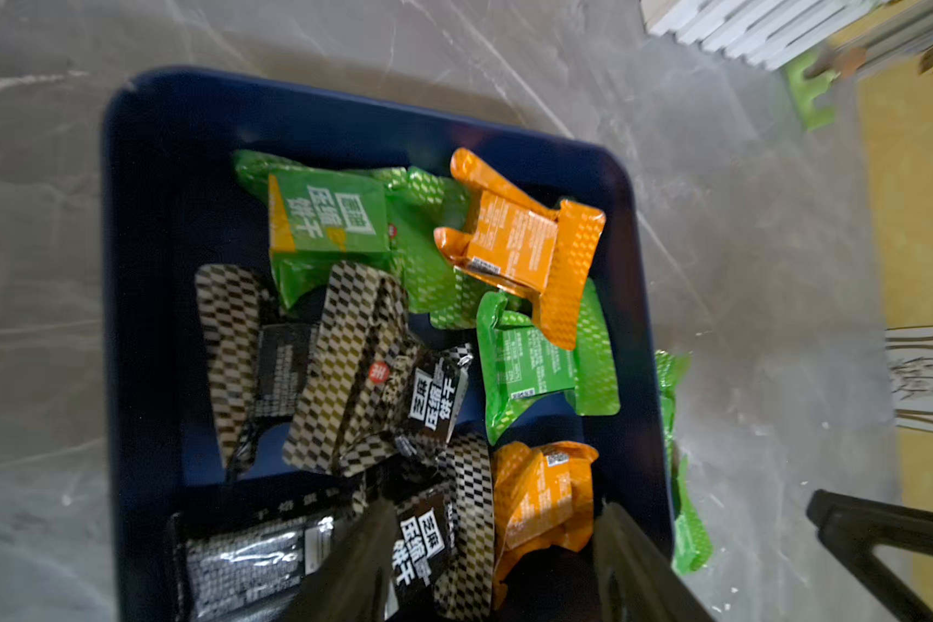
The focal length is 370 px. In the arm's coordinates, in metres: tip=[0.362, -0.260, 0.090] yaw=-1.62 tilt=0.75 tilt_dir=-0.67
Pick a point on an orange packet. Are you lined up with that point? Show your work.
Orange packet: pixel (523, 246)
Going straight down, the gripper lands at: (417, 468)
Gap right in the picture ≈ 0.044 m
Gap up in the picture ≈ 0.088 m
Picture right, in the arm's axes = (cos(yaw), sin(yaw)) = (cos(-1.62), sin(-1.62)) = (-0.049, -0.999)
Picture up, in the arm's axes = (-sin(yaw), cos(yaw)) = (0.999, -0.049)
Move = gap right × picture right + gap up × picture up = 0.044 × (-0.049, -0.999) + 0.088 × (0.999, -0.049) = (0.086, -0.048) m
Target = tip + move = (0.362, -0.260) + (0.086, -0.048) = (0.448, -0.308) m
Distance to move = √(0.086² + (-0.048)²) = 0.098 m
Lined up (within 0.02 m)? 0.098 ≥ 0.02, so no
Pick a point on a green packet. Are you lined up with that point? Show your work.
Green packet: pixel (527, 369)
Going straight down, the gripper lands at: (417, 468)
Gap right in the picture ≈ 0.056 m
Gap up in the picture ≈ 0.037 m
Picture right, in the arm's axes = (cos(yaw), sin(yaw)) = (cos(-1.62), sin(-1.62)) = (-0.049, -0.999)
Picture up, in the arm's axes = (-sin(yaw), cos(yaw)) = (0.999, -0.049)
Move = gap right × picture right + gap up × picture up = 0.056 × (-0.049, -0.999) + 0.037 × (0.999, -0.049) = (0.034, -0.058) m
Target = tip + move = (0.362, -0.260) + (0.034, -0.058) = (0.396, -0.318) m
Distance to move = √(0.034² + (-0.058)²) = 0.067 m
Lined up (within 0.02 m)? 0.067 ≥ 0.02, so no
